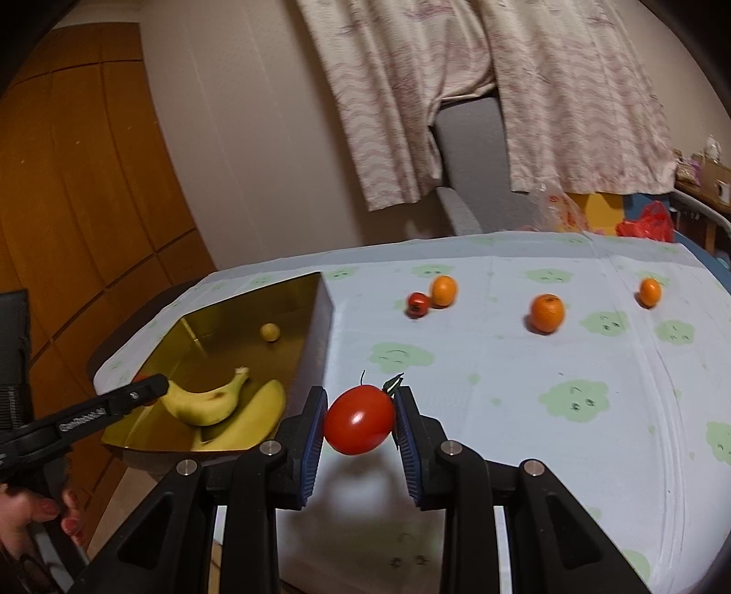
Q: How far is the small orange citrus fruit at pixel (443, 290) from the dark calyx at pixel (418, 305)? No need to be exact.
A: 4 cm
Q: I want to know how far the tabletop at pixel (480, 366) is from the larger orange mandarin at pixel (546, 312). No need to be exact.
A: 9 cm
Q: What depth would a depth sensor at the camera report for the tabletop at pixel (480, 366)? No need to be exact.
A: 24 cm
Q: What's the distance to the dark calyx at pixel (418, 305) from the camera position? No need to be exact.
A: 32 cm
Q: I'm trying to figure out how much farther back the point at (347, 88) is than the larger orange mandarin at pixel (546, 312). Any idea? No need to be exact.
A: 59 cm
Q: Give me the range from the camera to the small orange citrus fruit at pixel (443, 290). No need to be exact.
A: 32 cm
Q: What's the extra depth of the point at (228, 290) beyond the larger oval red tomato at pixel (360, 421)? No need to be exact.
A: 53 cm
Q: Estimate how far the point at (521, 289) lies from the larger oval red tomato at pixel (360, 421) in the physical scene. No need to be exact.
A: 31 cm
